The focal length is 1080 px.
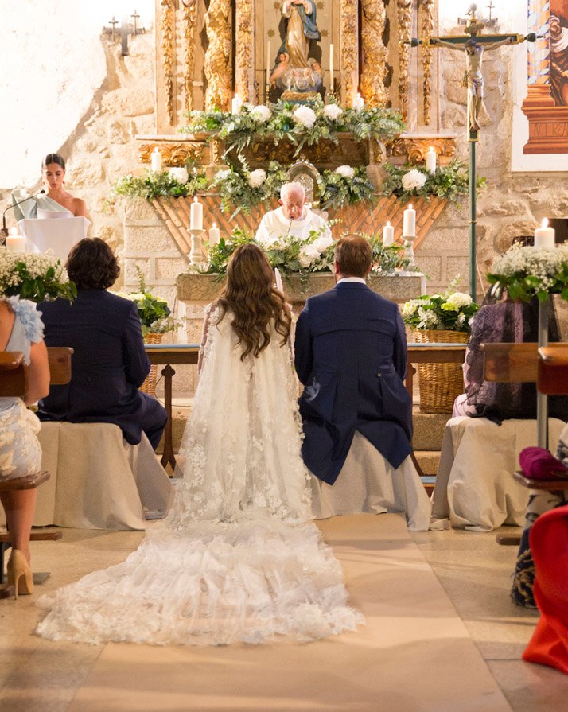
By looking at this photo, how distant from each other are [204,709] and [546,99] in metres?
9.11

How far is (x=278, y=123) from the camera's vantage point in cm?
1013

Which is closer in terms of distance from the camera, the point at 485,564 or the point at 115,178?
the point at 485,564

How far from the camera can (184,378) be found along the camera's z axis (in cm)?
1033

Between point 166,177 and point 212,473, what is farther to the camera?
point 166,177

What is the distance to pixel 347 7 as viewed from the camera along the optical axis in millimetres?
10628

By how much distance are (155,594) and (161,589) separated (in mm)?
66

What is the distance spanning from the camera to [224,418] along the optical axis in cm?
553

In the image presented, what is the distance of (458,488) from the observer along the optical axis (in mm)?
5559

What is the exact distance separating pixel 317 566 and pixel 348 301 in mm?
1740

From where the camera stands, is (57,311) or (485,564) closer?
(485,564)

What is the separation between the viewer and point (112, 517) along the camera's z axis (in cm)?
558

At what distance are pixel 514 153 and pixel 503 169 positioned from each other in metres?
0.22

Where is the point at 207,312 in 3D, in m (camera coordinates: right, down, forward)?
(-0.40, -0.23, 5.66)

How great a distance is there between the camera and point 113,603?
398 cm

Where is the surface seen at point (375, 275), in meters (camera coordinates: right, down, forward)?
(0.62, -0.55, 7.37)

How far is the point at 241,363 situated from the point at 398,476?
1.04m

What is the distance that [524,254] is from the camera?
4.77 metres

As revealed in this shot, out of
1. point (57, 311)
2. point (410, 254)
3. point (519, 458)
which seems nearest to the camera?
point (519, 458)

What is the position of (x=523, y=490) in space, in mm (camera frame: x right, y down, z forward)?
(1243, 697, 5615)

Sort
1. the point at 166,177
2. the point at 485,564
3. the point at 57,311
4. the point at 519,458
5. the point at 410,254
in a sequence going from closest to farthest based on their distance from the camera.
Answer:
the point at 519,458 < the point at 485,564 < the point at 57,311 < the point at 410,254 < the point at 166,177

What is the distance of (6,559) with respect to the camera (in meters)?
5.09

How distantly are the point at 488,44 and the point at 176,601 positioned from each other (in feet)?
18.9
